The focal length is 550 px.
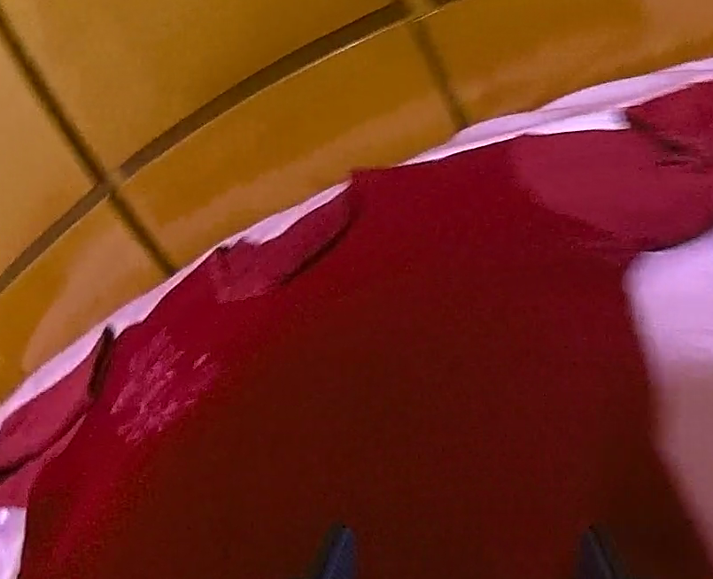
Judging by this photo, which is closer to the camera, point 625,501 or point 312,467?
point 625,501

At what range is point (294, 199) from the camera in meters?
0.604

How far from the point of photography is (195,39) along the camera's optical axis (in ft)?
1.657

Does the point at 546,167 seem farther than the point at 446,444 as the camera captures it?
Yes

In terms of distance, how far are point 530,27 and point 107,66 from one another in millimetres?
431

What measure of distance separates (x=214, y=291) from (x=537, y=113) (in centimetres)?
29.4

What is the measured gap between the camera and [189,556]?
0.221 m

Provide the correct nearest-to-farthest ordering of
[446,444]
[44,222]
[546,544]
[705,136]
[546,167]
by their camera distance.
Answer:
[546,544]
[446,444]
[705,136]
[546,167]
[44,222]

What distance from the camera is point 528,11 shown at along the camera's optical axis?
456 mm

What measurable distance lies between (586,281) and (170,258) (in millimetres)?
551

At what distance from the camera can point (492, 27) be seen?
0.472 meters

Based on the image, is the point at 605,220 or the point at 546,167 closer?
the point at 605,220

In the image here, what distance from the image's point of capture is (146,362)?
1.311 feet

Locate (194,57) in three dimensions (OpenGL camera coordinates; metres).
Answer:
(-0.175, 0.243, -0.517)

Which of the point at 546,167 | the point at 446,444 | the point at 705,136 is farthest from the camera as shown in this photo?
the point at 546,167

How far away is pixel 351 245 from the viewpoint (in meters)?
0.353

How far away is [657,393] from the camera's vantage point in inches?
6.72

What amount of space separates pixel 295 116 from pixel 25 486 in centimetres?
42.7

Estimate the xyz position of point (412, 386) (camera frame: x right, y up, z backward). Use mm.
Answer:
(23, -40, -224)

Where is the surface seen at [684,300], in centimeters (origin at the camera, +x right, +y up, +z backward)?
(13.6, 0.0, -20.1)

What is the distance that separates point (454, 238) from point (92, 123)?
0.477m

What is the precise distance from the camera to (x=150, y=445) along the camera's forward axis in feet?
1.023

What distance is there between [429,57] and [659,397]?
16.76 inches
